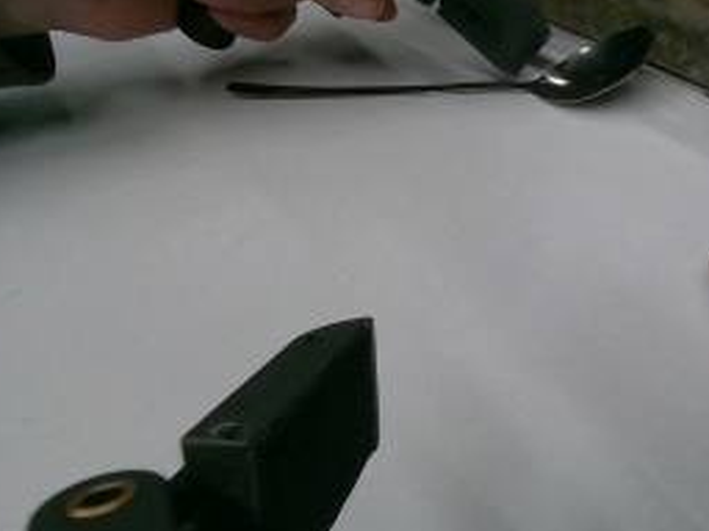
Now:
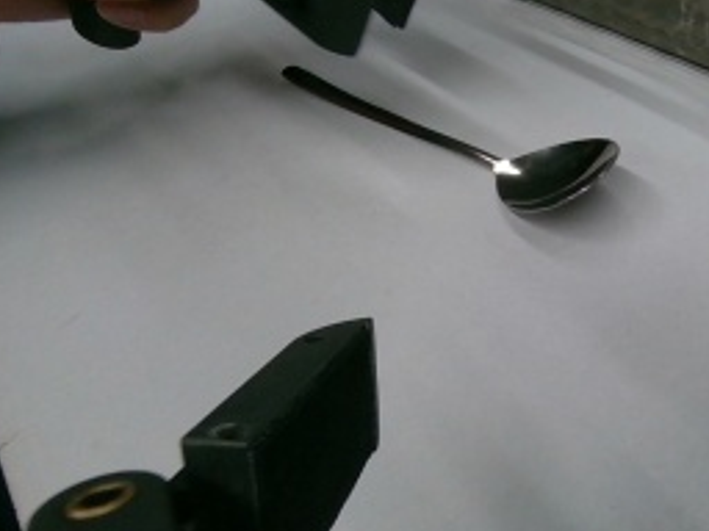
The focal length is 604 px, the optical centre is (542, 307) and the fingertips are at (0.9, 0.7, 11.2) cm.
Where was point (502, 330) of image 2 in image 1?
[468, 317]
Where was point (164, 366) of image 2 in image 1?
[112, 343]
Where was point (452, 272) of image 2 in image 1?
[421, 259]
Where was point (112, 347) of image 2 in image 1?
[57, 322]
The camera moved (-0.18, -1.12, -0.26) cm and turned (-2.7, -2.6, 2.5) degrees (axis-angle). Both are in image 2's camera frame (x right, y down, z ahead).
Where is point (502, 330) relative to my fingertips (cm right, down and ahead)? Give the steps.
In image 1: (468, 317)
Lens distortion: small
Corrected for the turn = (468, 317) rotated by (2.7, 2.6, -2.5) degrees = (496, 291)
Disparity in y = 291 − 330 = -39 px
Pixels from centre = 291 − 307 = -16 px
Depth = (focal length × move down − pixels from centre × move ahead) ÷ disparity = (604 × (-1.12) − (-16) × (-0.26)) ÷ (-39) = (-676.48 − 4.16) ÷ (-39) = -680.64 ÷ (-39) = 17.5 cm
Right of the camera = (x − centre x) × depth ÷ focal length = (502 − 542) × 17.5 ÷ 604 = -1.2 cm
Down from the camera = (y − centre y) × depth ÷ focal length = (330 − 307) × 17.5 ÷ 604 = 0.7 cm
From the fingertips = (right, down, depth) − fingertips = (-1.2, 0.7, 17.5) − (0.9, 0.7, 11.2) = (-2.1, 0.0, 6.3) cm
Would the fingertips close on that exact spot? no
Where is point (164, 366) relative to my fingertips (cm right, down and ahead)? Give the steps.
In image 1: (112, 343)
Lens distortion: small
Corrected for the turn = (112, 343) rotated by (2.7, 2.6, -2.5) degrees = (154, 331)
Disparity in y = 331 − 366 = -35 px
Pixels from centre = 331 − 307 = 24 px
Depth = (focal length × move down − pixels from centre × move ahead) ÷ disparity = (604 × (-1.12) − 24 × (-0.26)) ÷ (-35) = (-676.48 − (-6.24)) ÷ (-35) = -670.24 ÷ (-35) = 19.1 cm
Right of the camera = (x − centre x) × depth ÷ focal length = (164 − 542) × 19.1 ÷ 604 = -12.0 cm
Down from the camera = (y − centre y) × depth ÷ focal length = (366 − 307) × 19.1 ÷ 604 = 1.9 cm
From the fingertips = (right, down, depth) − fingertips = (-12.0, 1.9, 19.1) − (0.9, 0.7, 11.2) = (-12.9, 1.2, 7.9) cm
Would the fingertips close on that exact spot? no
